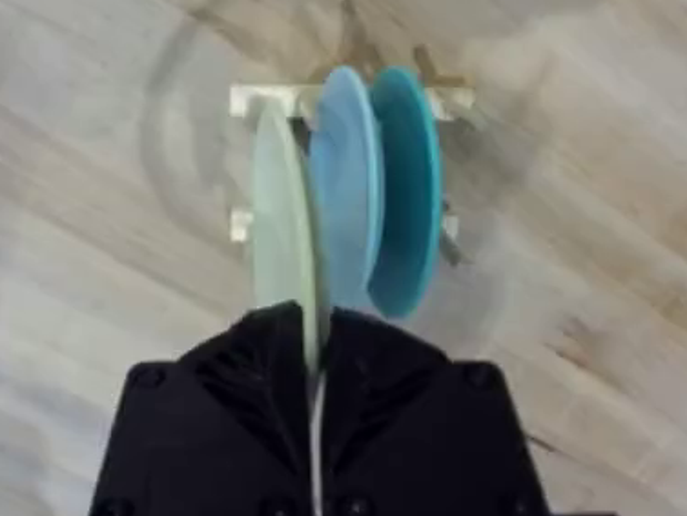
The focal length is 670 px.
**Where in the image do you see a rack, and how far from the camera (in m)?**
(245,99), 0.336 m

**Please report the distance between the lens and the teal plate. Measure in m. Leave out the unit.**
0.277

**Find the distance between the surface at (79,141) and the camera. Measure in m. Leave out the unit.**
0.351

**Give the pixel coordinates of a light blue plate.**
(343,186)

